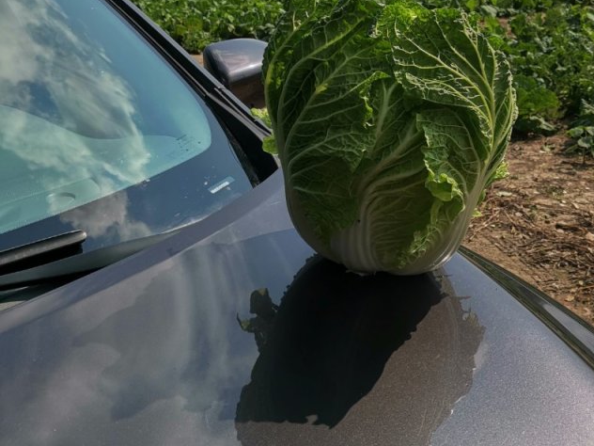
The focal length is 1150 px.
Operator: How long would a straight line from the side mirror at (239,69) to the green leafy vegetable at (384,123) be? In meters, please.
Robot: 0.63m
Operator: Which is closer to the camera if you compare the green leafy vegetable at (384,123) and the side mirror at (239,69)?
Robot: The green leafy vegetable
